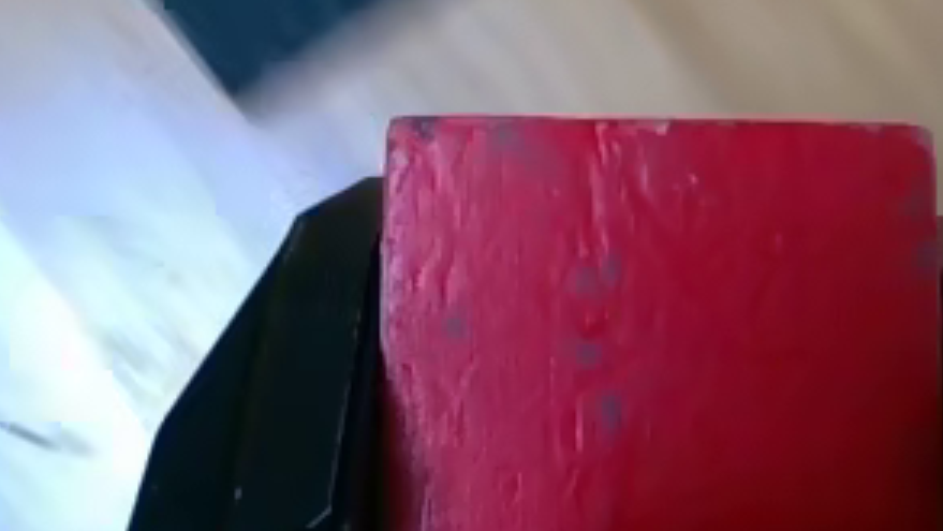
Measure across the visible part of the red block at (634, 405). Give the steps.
Actual size: about 4.4 cm
Edge pixels: (387, 405), (941, 405)
Size in the image = 941 - 387 = 554 px
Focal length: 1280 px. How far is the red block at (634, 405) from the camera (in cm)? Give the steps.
Depth = focal length * actual size / size in the image = 1280 * 4.4 / 554 = 10.2 cm
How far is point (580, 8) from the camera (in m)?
0.163
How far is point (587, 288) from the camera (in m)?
0.102
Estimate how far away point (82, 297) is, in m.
0.156
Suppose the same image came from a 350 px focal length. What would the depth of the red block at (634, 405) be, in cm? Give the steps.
Depth = focal length * actual size / size in the image = 350 * 4.4 / 554 = 2.8 cm
